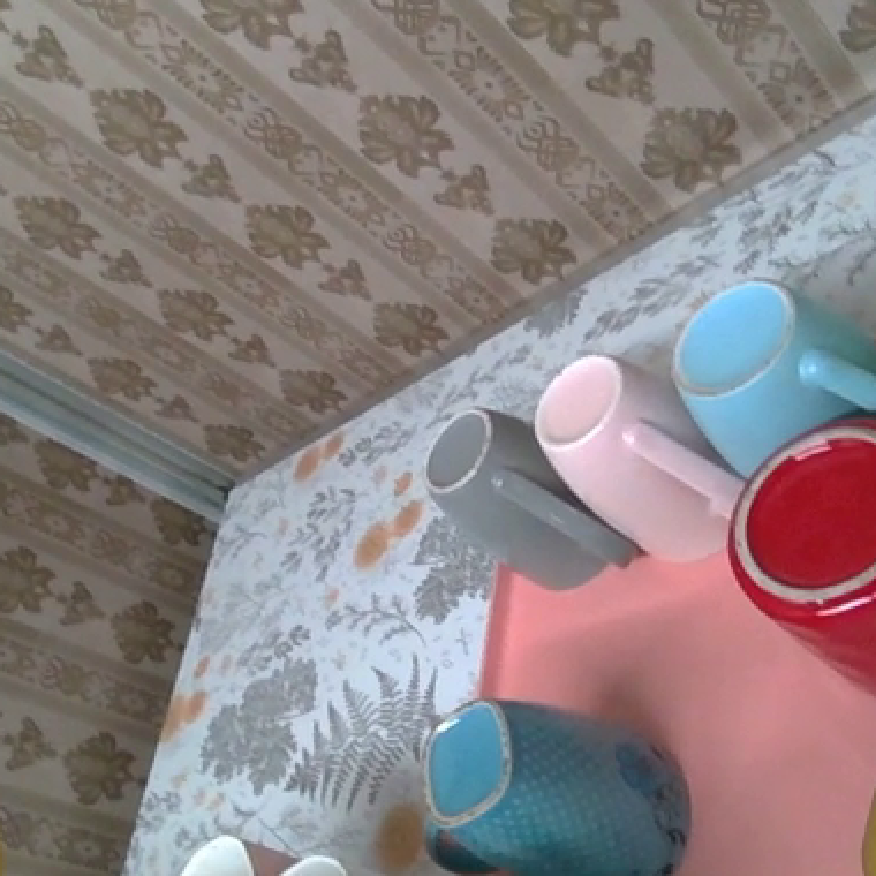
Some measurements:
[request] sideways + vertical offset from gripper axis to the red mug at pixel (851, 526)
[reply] 15.2 cm right, 7.6 cm down.
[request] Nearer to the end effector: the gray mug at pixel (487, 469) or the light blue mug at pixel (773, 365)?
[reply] The light blue mug.
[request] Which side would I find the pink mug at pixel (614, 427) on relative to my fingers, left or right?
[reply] Right.
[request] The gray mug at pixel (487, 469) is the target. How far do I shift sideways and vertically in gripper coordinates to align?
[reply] 3.7 cm right, 12.1 cm down.
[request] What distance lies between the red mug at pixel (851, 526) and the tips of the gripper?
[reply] 26.8 cm.
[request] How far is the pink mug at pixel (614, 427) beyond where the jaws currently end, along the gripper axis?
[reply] 30.9 cm.
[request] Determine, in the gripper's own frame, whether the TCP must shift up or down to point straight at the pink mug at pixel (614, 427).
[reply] Down.
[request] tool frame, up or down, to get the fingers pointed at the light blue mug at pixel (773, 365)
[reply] Down.
